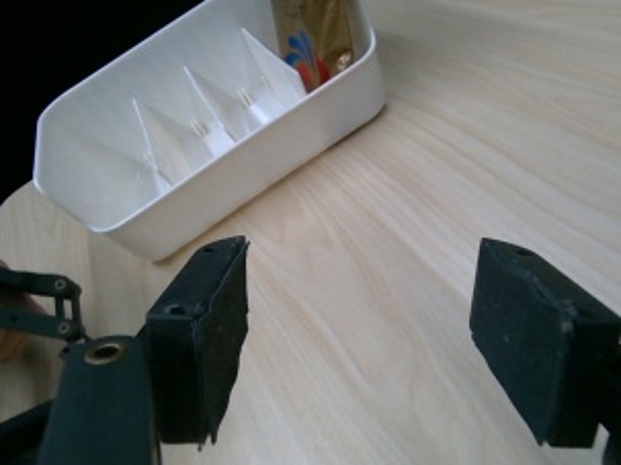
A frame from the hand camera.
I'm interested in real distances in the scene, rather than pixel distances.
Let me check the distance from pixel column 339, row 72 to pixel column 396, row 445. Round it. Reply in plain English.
It comes to 23 centimeters.
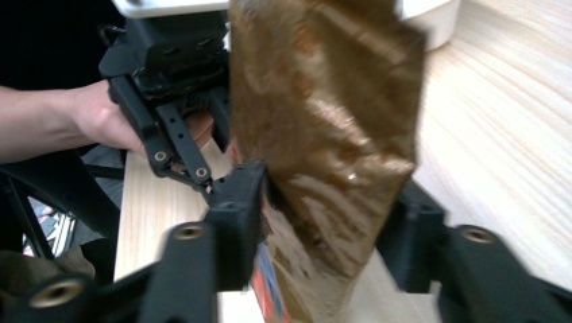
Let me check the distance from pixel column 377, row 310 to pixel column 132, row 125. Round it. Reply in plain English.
It comes to 18 centimeters.
